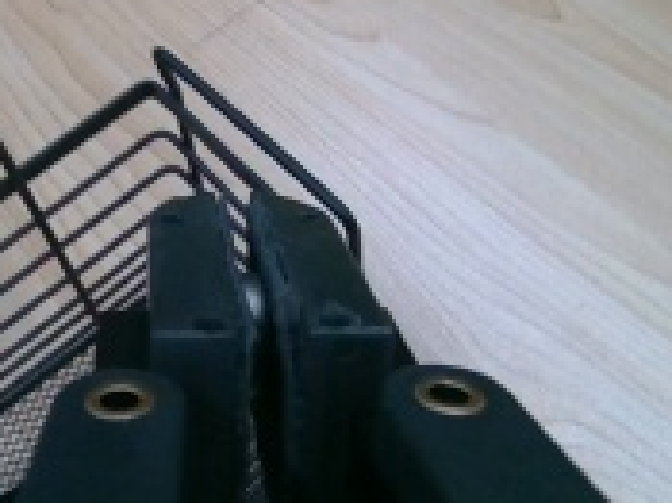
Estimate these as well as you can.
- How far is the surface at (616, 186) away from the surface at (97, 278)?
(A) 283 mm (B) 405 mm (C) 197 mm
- (C) 197 mm
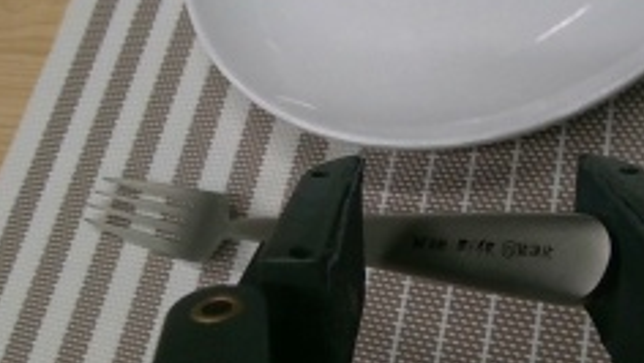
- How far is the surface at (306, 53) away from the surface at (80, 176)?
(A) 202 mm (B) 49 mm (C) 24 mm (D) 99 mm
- (D) 99 mm
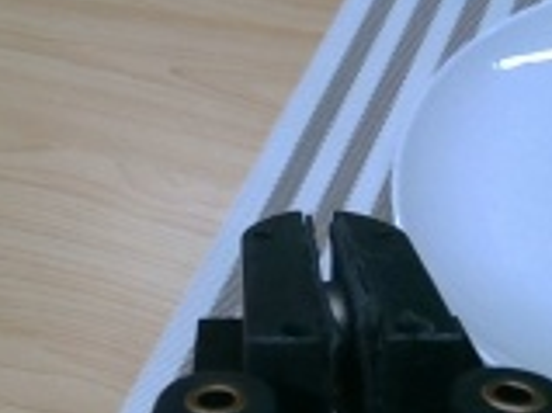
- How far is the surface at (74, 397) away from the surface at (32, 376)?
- 23 mm
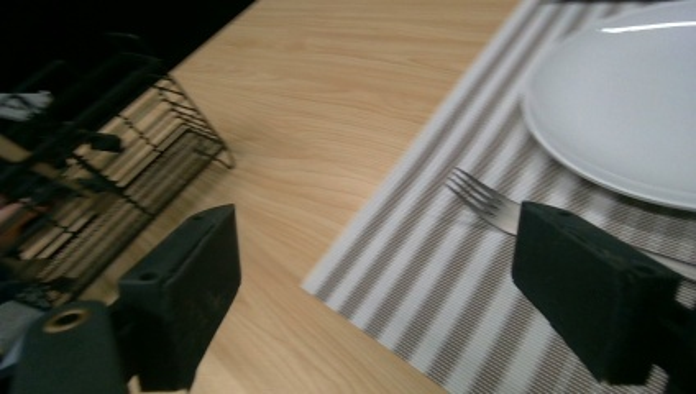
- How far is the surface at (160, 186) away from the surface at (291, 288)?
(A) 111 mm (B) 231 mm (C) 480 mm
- (B) 231 mm
